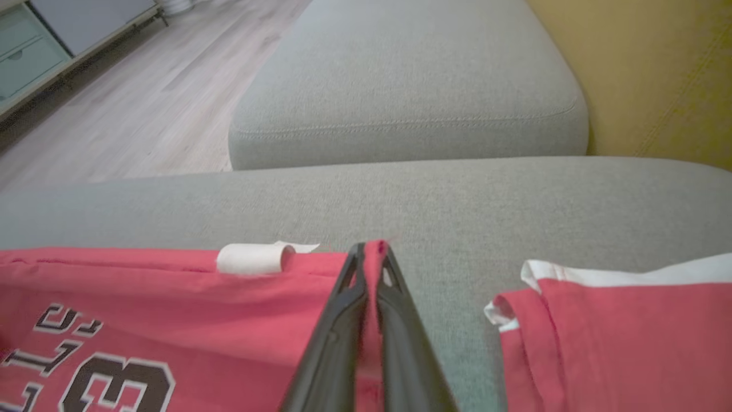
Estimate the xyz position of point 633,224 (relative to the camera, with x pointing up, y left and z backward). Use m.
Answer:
(0.003, -0.201, -0.205)

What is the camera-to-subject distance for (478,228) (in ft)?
0.708

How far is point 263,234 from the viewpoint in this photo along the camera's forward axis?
239 millimetres

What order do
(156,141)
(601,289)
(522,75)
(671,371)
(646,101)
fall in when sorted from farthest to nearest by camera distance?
1. (156,141)
2. (522,75)
3. (646,101)
4. (601,289)
5. (671,371)

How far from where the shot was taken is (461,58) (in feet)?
1.341

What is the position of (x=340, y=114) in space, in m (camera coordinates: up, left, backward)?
(0.162, 0.037, -0.401)

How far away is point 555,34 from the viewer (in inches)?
19.45

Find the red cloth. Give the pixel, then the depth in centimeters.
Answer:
[171,297], 12.1 centimeters

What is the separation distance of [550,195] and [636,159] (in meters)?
0.128

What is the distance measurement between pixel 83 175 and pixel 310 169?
1290 millimetres

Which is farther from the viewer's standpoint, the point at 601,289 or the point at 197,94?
the point at 197,94

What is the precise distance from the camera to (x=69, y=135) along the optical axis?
52.09 inches

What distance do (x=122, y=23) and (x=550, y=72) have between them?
2.773 meters

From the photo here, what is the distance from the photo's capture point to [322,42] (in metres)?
0.508

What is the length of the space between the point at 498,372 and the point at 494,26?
21.25 inches

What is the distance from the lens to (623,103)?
13.38 inches

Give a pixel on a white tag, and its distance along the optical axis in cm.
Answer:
(252, 259), 11.6 cm

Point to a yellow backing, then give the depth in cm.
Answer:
[658,75], 28.9 cm

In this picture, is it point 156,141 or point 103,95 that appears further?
point 103,95

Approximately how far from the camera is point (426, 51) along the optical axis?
0.427m
